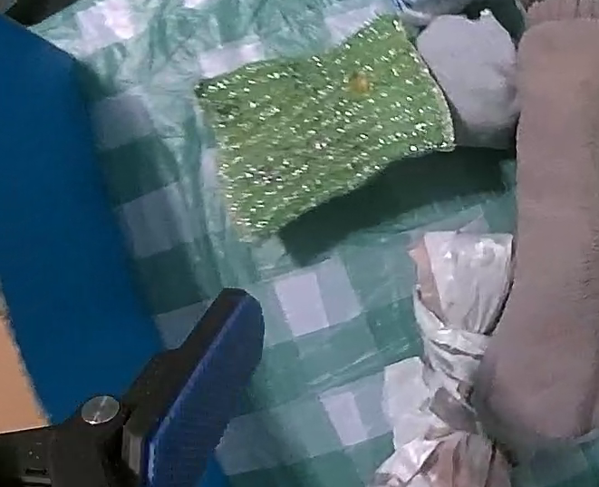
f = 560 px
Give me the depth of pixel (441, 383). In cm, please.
22.0cm
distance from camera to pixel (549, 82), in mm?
178mm
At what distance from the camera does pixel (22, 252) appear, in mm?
201mm
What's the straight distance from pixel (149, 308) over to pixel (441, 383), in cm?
15.4cm
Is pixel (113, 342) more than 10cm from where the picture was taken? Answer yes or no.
Yes
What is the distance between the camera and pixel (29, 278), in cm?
19.9cm
